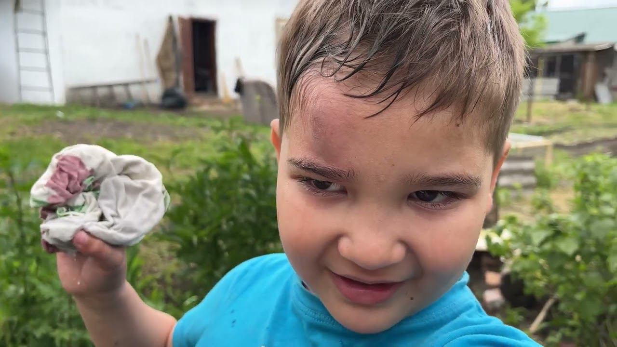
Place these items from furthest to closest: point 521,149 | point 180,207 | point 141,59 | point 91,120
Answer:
point 141,59 > point 91,120 > point 521,149 > point 180,207

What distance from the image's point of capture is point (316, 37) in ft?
3.29

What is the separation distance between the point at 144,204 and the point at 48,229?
0.70 feet

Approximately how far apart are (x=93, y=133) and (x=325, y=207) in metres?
7.91

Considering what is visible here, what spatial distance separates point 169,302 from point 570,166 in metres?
2.13

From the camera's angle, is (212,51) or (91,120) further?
(212,51)

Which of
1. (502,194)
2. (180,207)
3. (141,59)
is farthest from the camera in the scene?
(141,59)

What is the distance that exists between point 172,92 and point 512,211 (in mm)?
10116

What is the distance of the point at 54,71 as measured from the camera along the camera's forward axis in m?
12.4

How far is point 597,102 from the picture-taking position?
75.9 feet

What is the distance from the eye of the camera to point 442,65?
89 centimetres

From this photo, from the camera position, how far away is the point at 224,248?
93.0 inches

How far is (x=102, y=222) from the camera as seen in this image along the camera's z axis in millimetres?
1217

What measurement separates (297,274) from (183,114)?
38.7 ft

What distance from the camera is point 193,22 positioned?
16203mm

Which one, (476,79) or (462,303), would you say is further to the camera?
(462,303)

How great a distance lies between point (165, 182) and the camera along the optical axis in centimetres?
288

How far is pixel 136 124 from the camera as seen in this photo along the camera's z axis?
9.66 metres

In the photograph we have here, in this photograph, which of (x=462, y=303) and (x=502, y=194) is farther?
(x=502, y=194)

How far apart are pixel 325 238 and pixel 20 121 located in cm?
901

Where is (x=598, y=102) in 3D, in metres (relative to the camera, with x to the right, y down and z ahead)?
(12.53, -3.05, 23.12)

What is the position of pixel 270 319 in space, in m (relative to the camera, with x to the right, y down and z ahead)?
(-0.09, 0.34, 1.24)

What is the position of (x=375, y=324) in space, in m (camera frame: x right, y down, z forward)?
(0.12, 0.28, 0.98)
